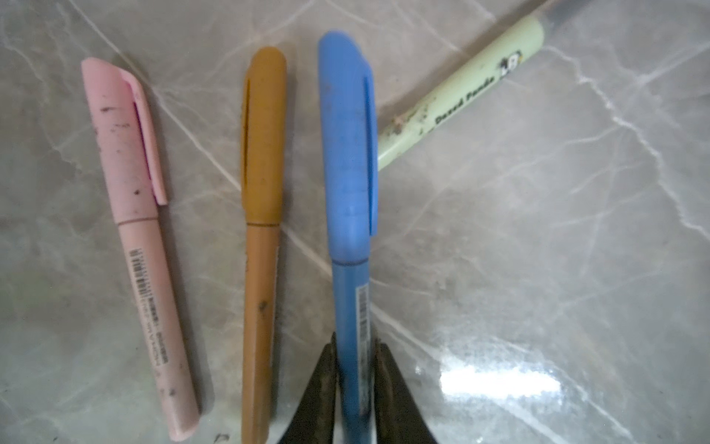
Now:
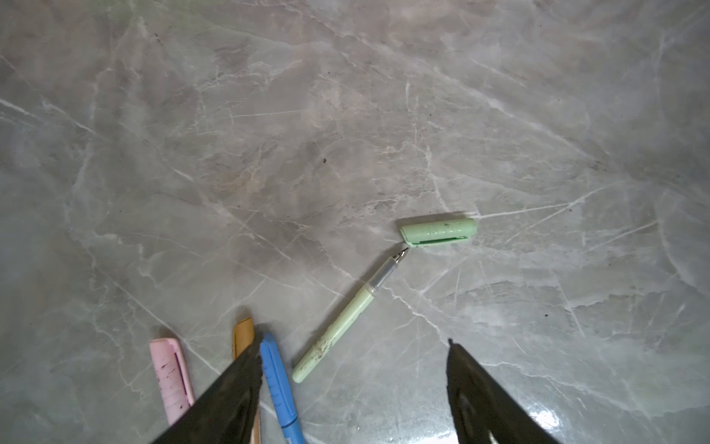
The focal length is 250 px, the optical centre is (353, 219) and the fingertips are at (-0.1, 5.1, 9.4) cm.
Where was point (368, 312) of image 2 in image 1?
[519, 99]
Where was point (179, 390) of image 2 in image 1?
[136, 163]
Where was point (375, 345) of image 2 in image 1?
[519, 167]
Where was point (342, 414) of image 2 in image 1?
[431, 275]
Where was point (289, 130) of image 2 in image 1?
out of view
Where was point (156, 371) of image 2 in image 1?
[91, 116]
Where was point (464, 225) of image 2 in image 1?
out of view
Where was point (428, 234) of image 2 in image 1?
out of view
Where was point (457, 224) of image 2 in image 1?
out of view
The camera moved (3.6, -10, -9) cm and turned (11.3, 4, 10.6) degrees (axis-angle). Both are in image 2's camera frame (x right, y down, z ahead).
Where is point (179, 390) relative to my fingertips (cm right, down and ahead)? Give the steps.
Match in image 1: (136, 163)
Lens distortion: small, but non-square pixels can throw off triangulation
Depth by eye: about 18.0 cm
Right of the camera: about -12.6 cm
Down from the camera: about 11.6 cm
From the fingertips = (right, down, depth) - fingertips = (-12.6, 11.6, 18.0) - (-0.1, 5.1, 9.4) = (-12.5, 6.5, 8.6) cm
Between the fingers? no
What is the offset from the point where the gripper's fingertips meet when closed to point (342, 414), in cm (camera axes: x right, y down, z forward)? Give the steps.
Match in image 1: (431, 275)
Lens distortion: small, but non-square pixels can throw off triangulation
Depth by eye: about 18.4 cm
Right of the camera: about -0.8 cm
Down from the camera: about 13.5 cm
From the fingertips = (right, down, depth) - fingertips = (-0.8, 13.5, 18.4) - (-0.1, 5.1, 9.4) = (-0.7, 8.4, 9.0) cm
Between the fingers? no
